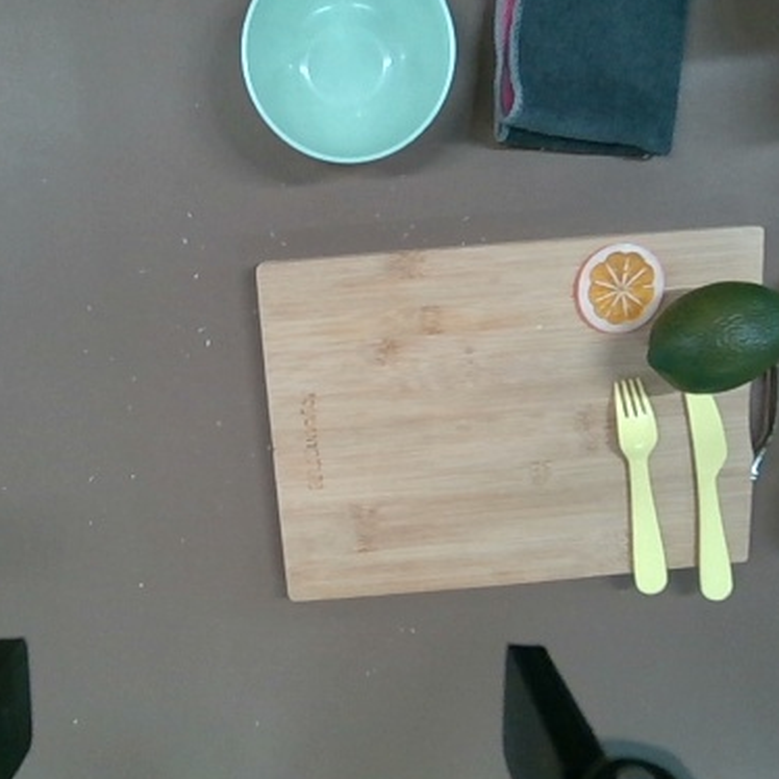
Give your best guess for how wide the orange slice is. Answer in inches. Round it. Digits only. 2
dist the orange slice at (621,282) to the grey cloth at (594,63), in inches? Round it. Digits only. 5
